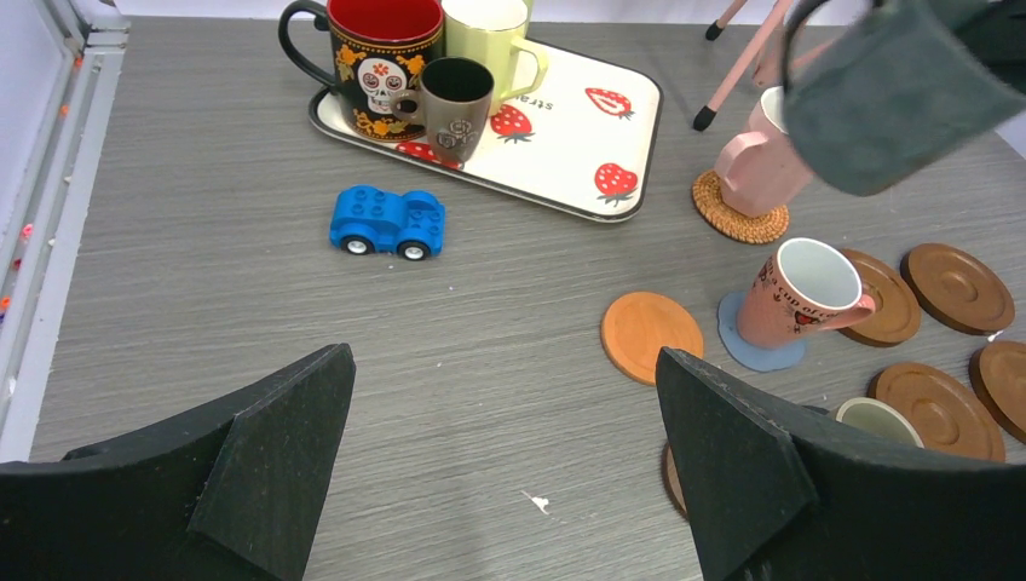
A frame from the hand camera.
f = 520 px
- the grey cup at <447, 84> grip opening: 8 cm
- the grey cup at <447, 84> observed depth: 49 cm
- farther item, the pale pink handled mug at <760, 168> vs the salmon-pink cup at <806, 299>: the pale pink handled mug
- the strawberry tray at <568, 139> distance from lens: 58 cm
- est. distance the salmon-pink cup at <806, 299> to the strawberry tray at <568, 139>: 30 cm
